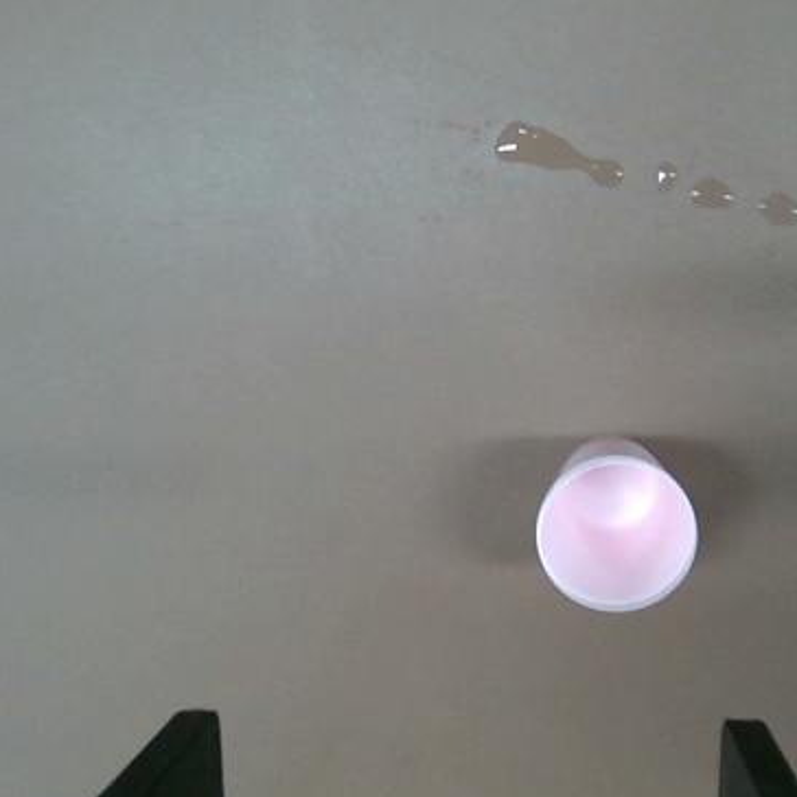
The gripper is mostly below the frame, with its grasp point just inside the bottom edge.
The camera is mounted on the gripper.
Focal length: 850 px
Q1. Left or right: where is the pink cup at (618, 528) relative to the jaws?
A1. right

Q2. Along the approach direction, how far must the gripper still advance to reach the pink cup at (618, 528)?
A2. 12.4 in

